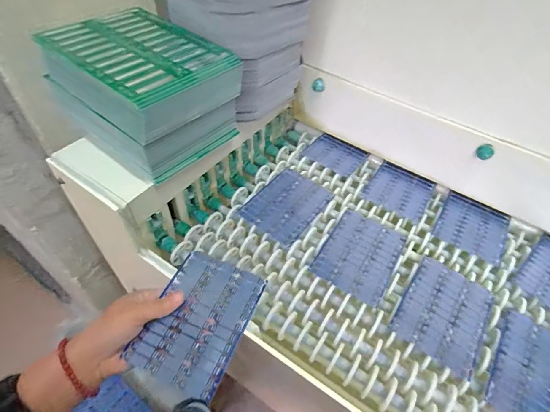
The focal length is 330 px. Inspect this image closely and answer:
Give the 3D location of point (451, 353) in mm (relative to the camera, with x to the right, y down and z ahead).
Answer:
(224, 187, 414)

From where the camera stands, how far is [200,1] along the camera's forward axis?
44.7 centimetres

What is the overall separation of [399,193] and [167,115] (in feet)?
1.359

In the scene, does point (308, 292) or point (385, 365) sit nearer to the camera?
point (385, 365)

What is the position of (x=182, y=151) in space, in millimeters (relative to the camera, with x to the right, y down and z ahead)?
(-125, -74, 457)

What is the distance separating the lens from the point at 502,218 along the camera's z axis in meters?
0.570

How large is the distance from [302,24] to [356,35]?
0.380ft

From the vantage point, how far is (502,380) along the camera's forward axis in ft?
1.301

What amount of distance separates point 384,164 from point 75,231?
2.653 feet

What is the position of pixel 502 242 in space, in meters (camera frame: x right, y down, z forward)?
(0.379, 0.060, 0.542)

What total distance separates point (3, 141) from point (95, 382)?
55.2 centimetres

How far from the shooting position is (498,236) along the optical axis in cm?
54.3

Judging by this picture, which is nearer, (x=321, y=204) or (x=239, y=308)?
(x=239, y=308)

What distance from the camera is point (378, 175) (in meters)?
0.628

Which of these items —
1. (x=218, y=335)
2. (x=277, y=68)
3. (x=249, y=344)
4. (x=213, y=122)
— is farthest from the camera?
(x=249, y=344)

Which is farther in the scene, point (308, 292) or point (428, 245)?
point (428, 245)

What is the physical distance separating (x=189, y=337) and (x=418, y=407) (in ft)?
0.918

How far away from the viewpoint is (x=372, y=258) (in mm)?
503

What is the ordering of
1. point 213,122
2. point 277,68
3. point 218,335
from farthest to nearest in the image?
point 277,68, point 213,122, point 218,335

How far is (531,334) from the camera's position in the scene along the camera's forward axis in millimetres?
438

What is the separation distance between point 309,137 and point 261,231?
27.1 cm

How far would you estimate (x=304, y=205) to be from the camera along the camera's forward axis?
1.851 feet

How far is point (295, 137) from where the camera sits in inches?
29.62
